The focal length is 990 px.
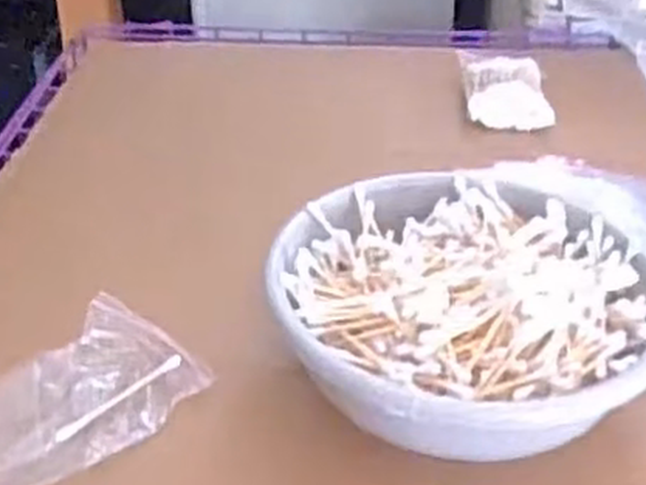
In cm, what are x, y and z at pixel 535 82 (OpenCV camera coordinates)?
(16.4, -12.3, 75.9)

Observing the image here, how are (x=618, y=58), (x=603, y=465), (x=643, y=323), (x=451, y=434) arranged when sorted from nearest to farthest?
1. (x=451, y=434)
2. (x=643, y=323)
3. (x=603, y=465)
4. (x=618, y=58)

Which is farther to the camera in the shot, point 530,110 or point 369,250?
point 530,110

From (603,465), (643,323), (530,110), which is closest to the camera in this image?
(643,323)

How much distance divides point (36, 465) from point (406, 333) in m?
0.174

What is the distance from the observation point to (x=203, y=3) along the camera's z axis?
4.057 ft

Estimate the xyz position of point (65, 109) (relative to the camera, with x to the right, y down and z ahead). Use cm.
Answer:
(-19.8, -10.3, 77.0)

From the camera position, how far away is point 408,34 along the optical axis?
1243mm

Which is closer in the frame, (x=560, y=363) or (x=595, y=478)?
(x=560, y=363)

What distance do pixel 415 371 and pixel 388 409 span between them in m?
0.033

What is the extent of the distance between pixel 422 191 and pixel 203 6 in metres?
0.776

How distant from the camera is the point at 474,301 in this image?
0.457m

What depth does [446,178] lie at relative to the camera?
1.778ft

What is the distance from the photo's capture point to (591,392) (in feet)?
1.372

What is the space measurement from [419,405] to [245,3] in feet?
3.032

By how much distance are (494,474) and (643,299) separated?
12.0 centimetres

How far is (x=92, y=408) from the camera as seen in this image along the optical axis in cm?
47.3

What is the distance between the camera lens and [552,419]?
41.4 cm

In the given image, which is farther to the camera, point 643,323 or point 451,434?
point 643,323

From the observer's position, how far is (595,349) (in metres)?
0.440

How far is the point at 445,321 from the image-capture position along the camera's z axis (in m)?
0.448

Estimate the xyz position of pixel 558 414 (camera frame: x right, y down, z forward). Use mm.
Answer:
(99, 72, 414)

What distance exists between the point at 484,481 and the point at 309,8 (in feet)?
2.822
